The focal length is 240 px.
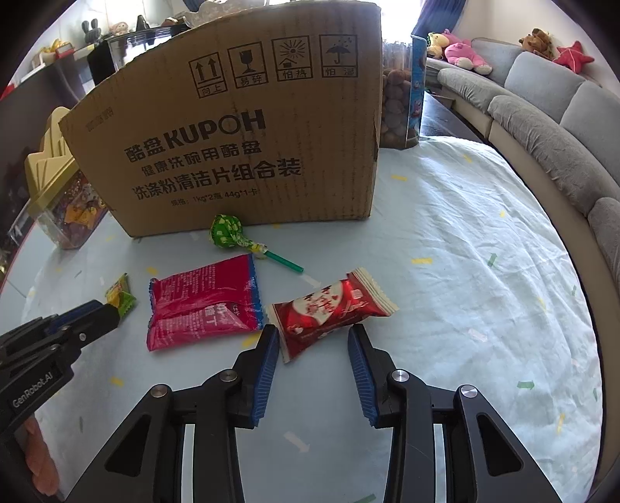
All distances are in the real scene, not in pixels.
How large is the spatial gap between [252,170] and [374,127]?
0.08 metres

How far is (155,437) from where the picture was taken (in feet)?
0.14

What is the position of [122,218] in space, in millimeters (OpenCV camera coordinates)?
(-177, -45, 166)

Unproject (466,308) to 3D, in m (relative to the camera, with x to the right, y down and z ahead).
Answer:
(0.096, 0.027, 0.127)

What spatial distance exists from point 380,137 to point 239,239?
192 mm

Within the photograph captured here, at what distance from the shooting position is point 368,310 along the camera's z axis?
0.11 meters

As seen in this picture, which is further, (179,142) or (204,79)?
(179,142)

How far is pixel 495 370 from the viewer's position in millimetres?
101

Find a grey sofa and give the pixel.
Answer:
(543, 116)

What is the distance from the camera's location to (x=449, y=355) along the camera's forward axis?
112mm

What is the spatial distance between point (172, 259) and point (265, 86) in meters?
0.15

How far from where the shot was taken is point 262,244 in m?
0.16

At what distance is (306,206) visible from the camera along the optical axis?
163 mm

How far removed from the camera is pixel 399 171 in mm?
211

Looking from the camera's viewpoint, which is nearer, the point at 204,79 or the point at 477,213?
the point at 204,79

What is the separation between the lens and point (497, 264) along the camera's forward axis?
0.466 ft

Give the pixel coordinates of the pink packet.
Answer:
[205,302]

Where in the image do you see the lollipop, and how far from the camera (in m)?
(226,231), 0.157 m

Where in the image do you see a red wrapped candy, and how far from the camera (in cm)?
(329, 310), 11.6 cm

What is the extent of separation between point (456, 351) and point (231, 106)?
18.2 centimetres

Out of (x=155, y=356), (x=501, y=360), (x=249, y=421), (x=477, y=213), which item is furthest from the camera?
(x=477, y=213)
